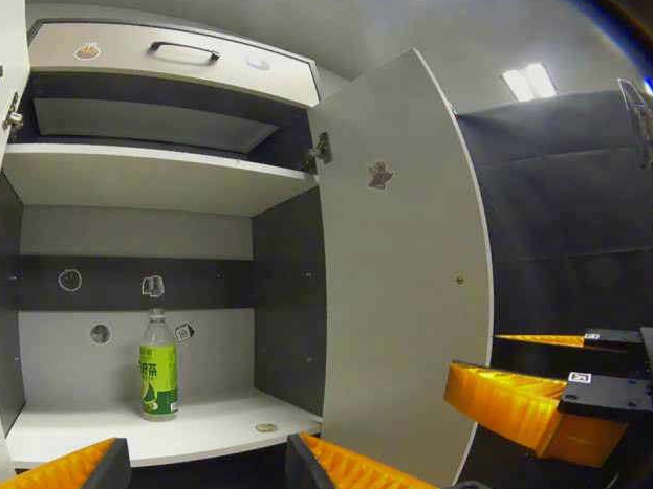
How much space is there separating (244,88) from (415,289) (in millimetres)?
433

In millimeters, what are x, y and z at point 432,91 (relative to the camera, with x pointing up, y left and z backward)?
(219, -155, -380)

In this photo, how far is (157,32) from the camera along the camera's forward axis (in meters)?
0.423

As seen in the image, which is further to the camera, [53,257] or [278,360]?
[278,360]

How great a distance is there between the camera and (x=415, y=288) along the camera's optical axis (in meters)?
0.399

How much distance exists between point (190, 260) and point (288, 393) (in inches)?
14.36

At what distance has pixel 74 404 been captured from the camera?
42.6 cm

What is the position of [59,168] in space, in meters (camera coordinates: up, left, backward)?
(0.142, 0.362, -0.355)

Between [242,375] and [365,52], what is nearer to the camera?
[242,375]

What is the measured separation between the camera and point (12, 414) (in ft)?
0.885

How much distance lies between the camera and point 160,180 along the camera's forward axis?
1.573 feet

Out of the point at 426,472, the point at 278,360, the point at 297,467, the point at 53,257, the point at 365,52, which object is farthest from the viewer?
the point at 365,52

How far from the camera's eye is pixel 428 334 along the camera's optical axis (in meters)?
0.375

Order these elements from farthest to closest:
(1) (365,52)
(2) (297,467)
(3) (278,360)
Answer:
(1) (365,52) → (3) (278,360) → (2) (297,467)

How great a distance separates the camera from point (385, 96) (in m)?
0.441

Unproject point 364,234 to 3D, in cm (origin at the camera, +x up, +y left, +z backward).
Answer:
(1.7, -5.4, -47.0)

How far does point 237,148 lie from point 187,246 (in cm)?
28.5

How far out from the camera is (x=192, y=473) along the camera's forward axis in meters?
0.519

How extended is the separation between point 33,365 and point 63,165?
429 millimetres

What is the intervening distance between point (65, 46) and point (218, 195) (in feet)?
1.365

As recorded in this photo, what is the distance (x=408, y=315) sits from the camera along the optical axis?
0.402m

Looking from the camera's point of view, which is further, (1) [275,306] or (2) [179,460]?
(1) [275,306]

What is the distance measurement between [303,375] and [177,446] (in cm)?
26.3
